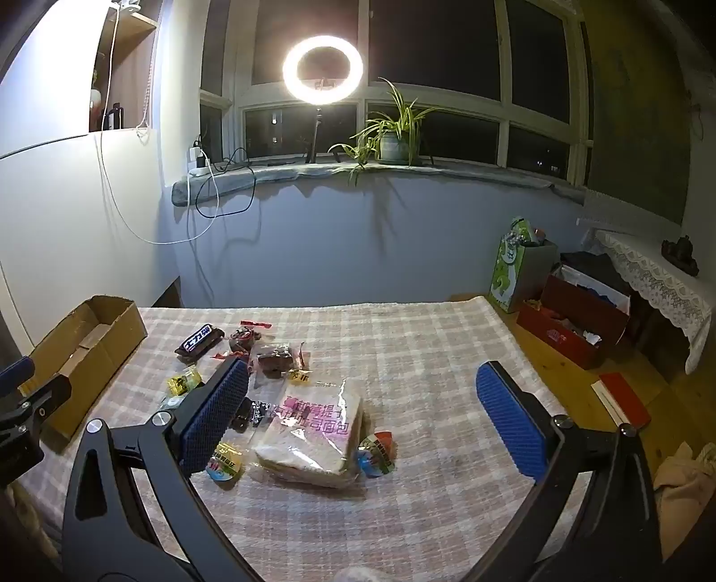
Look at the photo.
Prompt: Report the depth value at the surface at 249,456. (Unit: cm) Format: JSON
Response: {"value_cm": 21.5}

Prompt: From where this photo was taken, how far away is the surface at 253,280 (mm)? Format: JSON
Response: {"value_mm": 870}

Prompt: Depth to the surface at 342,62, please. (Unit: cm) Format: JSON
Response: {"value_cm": 71.6}

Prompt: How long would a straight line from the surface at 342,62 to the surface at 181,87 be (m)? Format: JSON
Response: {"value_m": 0.589}

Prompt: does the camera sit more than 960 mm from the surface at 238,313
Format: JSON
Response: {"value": false}

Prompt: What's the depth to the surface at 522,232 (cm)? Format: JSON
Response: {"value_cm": 77.2}

